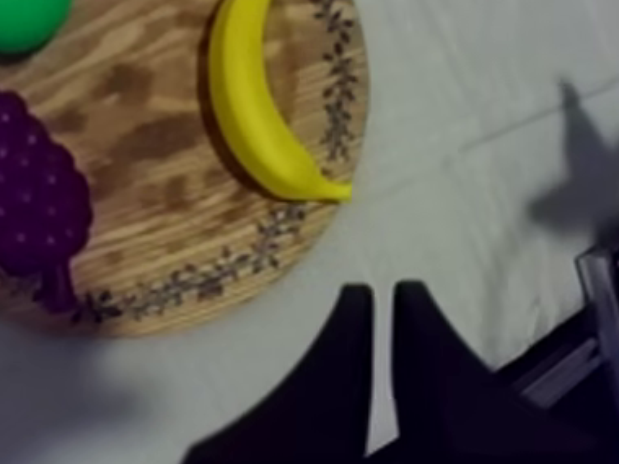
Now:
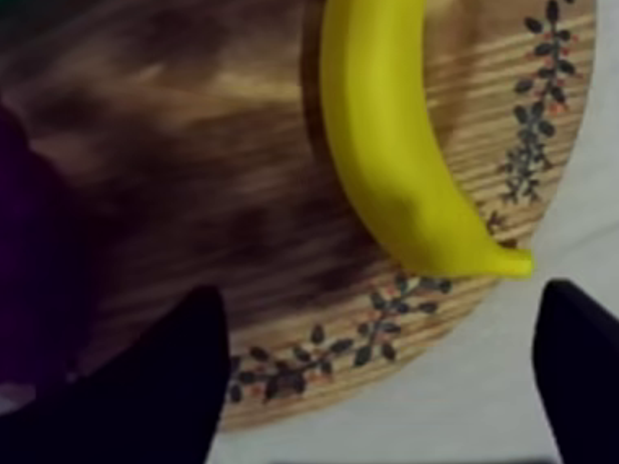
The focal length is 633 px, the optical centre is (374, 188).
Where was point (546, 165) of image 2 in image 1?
[350, 137]
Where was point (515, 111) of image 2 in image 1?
[325, 107]
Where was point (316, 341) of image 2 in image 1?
[226, 256]
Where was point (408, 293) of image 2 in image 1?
[278, 222]
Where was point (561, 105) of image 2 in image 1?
[352, 101]
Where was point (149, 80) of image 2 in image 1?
[111, 103]
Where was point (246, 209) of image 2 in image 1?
[173, 176]
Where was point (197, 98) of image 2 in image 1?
[140, 112]
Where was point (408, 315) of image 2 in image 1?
[281, 236]
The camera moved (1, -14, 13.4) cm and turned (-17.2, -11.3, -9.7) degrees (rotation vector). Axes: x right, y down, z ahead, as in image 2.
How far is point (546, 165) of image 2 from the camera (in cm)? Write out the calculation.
Match in image 1: (350, 137)
Lens distortion: small
Corrected for the turn = (350, 137) rotated by (17.2, 11.3, 9.7) degrees = (506, -60)
Disparity in y = -60 - 165 = -225 px
Pixels from centre = -60 - 188 = -248 px
Depth = (focal length · move down - pixels from centre · move ahead) / disparity = (633 · (-14) - (-248) · 13.4) / (-225) = (-8862 - (-3323.2)) / (-225) = -5538.8 / (-225) = 24.6 cm
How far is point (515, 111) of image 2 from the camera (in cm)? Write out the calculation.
Match in image 1: (325, 107)
Lens distortion: small
Corrected for the turn = (325, 107) rotated by (17.2, 11.3, 9.7) degrees = (485, -98)
Disparity in y = -98 - 111 = -209 px
Pixels from centre = -98 - 188 = -286 px
Depth = (focal length · move down - pixels from centre · move ahead) / disparity = (633 · (-14) - (-286) · 13.4) / (-209) = (-8862 - (-3832.4)) / (-209) = -5029.6 / (-209) = 24.1 cm
